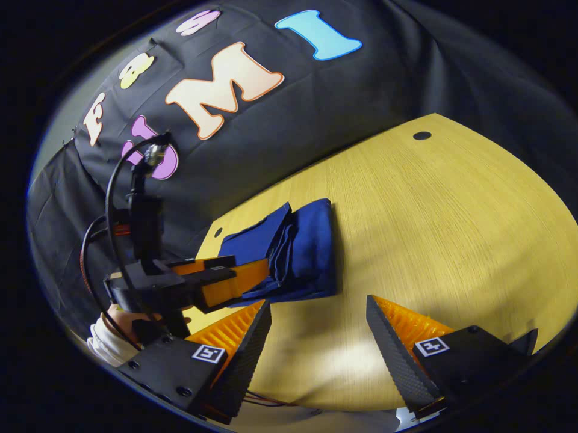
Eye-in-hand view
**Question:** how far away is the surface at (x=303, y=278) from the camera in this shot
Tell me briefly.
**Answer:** 0.305 meters from the camera.

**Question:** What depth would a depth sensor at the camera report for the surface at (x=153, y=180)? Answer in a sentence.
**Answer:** It's about 0.732 meters away.

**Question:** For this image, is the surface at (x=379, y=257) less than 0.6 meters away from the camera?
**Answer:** Yes

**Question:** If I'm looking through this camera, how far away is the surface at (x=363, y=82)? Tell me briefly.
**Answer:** Depth: 0.420 meters.

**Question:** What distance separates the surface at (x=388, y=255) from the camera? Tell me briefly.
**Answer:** Looks like 0.258 meters.

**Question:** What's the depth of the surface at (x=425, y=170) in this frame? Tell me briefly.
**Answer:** Somewhere near 0.313 meters.

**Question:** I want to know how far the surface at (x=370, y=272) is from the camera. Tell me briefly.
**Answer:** Depth: 0.261 meters.

